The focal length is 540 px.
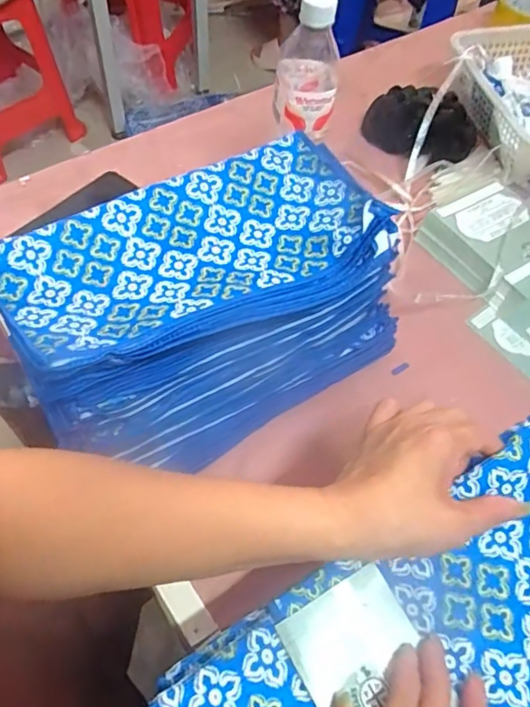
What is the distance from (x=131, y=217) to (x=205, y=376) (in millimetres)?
141

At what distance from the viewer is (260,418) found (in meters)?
0.494

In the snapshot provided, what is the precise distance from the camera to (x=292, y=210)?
1.542ft

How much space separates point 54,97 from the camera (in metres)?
1.636

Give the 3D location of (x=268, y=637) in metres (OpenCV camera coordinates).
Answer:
(0.002, 0.169, 0.327)

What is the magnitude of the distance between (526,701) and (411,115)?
64.1 centimetres

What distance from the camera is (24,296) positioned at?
0.397m

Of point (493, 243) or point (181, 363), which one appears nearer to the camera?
point (181, 363)

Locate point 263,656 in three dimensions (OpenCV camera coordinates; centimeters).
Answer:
(-0.1, 17.6, 32.1)

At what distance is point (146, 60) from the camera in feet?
5.612

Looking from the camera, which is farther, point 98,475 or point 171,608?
point 171,608

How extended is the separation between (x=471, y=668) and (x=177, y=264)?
33.7 centimetres

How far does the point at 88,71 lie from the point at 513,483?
6.174 ft

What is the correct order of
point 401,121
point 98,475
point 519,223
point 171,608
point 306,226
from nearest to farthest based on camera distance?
1. point 98,475
2. point 171,608
3. point 306,226
4. point 519,223
5. point 401,121

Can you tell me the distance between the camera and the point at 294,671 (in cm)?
32.1

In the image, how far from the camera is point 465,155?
0.714 meters

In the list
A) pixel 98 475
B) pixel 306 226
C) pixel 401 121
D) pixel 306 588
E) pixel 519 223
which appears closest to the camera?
pixel 98 475

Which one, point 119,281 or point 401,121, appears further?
point 401,121

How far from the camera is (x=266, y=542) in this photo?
0.302 m

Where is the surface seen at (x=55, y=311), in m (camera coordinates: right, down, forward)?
(-0.152, -0.030, 0.388)

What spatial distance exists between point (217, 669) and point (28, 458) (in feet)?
0.526

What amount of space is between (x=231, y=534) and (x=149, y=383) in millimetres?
147

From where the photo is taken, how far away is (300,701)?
1.031 feet
